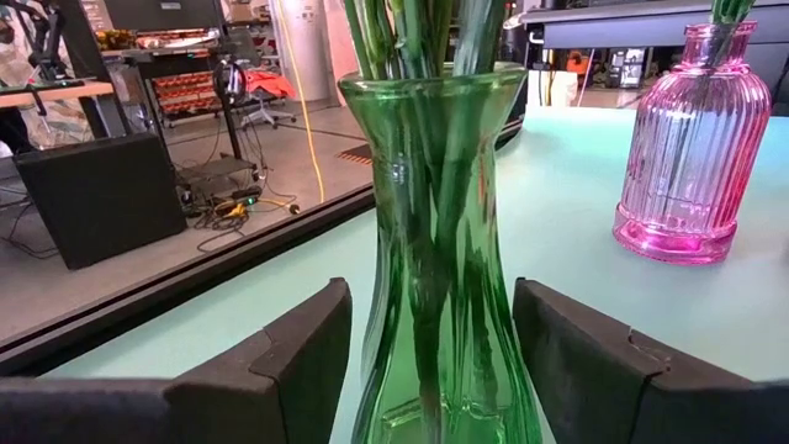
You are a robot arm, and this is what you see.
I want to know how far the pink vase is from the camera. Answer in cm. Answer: 20.6
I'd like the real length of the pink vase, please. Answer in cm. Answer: 12.5
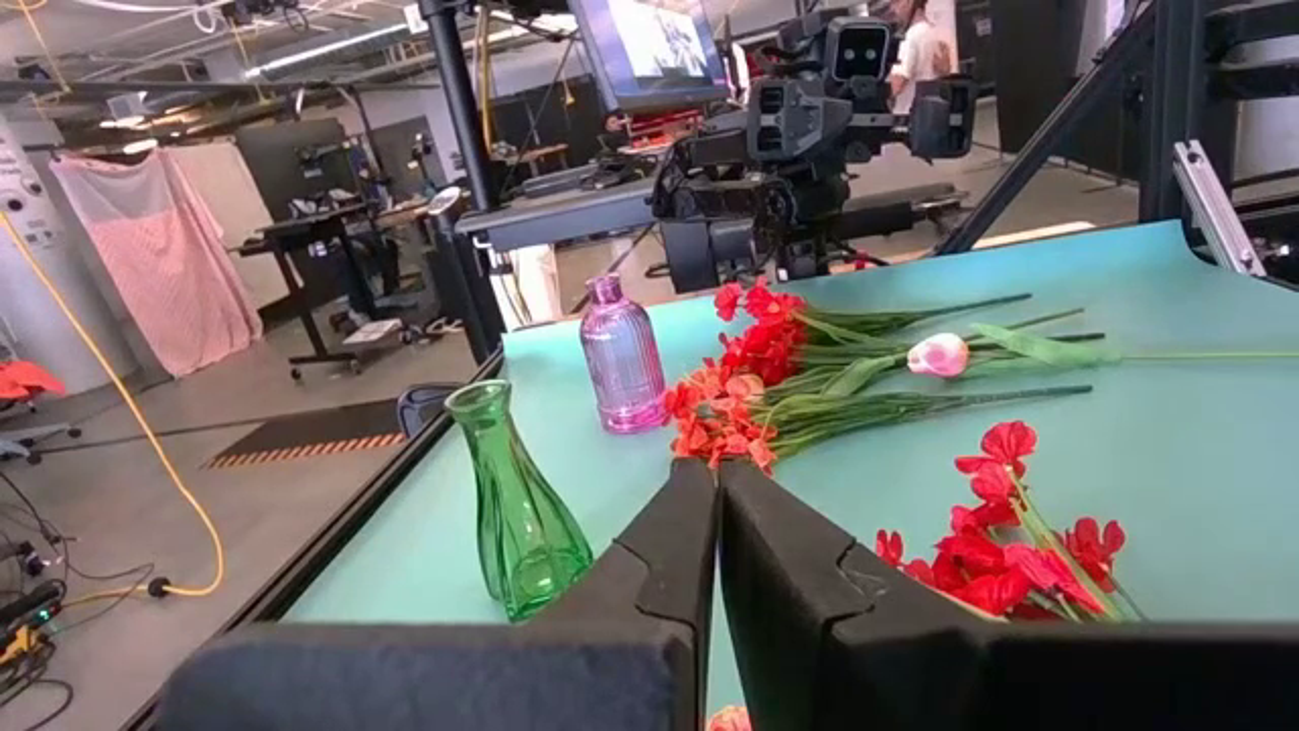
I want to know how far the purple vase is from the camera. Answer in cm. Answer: 53.4
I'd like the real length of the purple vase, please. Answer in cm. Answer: 13.1
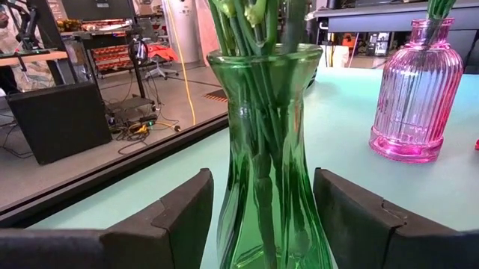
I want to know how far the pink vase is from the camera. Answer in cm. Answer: 20.9
